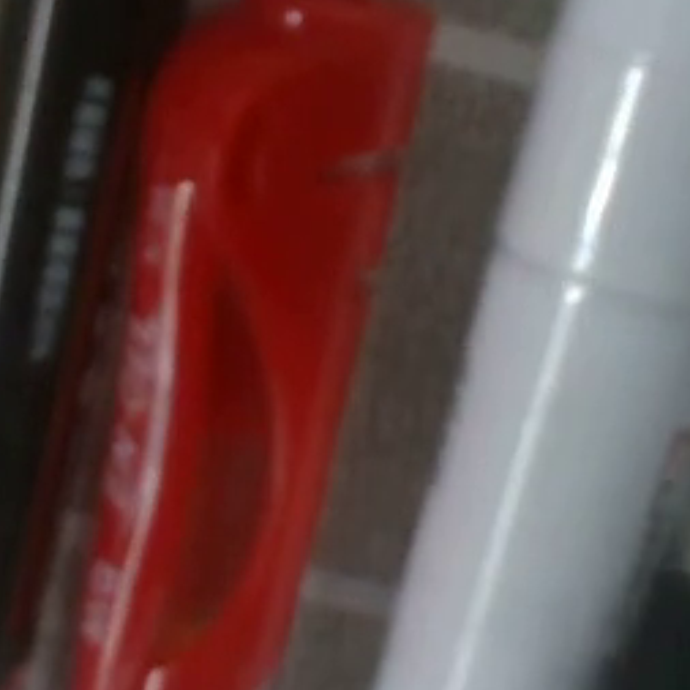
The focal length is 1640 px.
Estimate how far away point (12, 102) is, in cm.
9.7
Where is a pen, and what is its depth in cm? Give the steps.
Pixel: (282, 107)
Opposite edges: (118, 388), (333, 440)
Apparent size = sqrt((333 - 118)^2 + (440 - 388)^2) = 221 px
Actual size ≈ 1.4 cm
Depth = focal length * actual size / apparent size = 1640 * 1.4 / 221 = 10.4 cm
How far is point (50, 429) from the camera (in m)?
0.11
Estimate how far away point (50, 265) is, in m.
0.10
